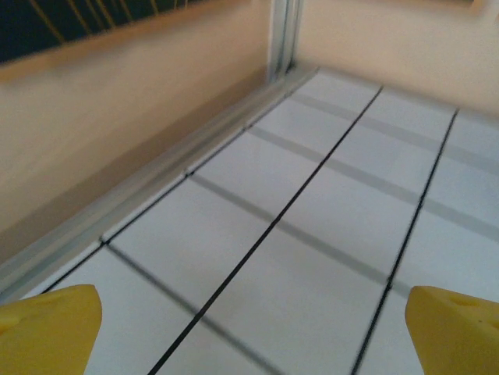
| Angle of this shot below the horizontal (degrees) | 45 |
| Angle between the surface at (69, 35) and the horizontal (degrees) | 87 |
